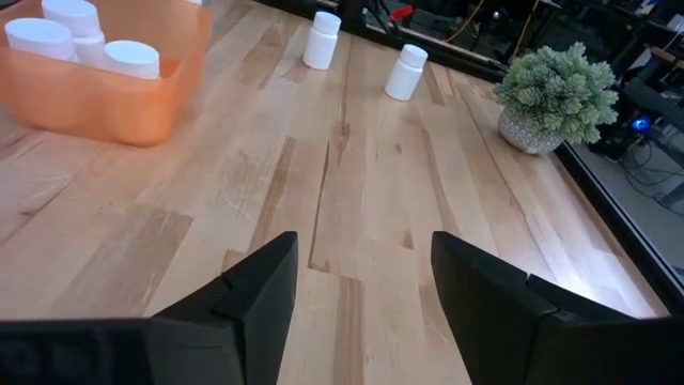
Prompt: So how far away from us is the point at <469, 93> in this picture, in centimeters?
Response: 64.7

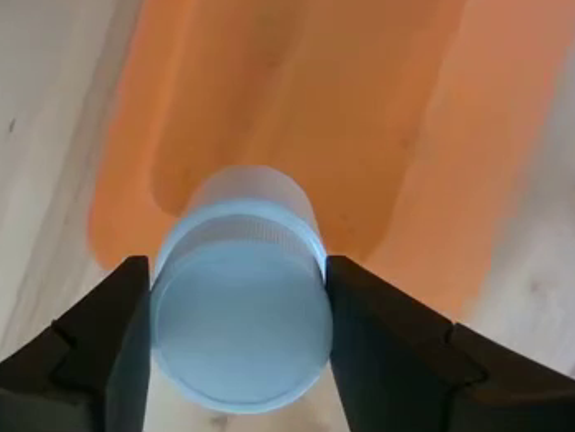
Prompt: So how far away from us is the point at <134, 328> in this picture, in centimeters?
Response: 8.1

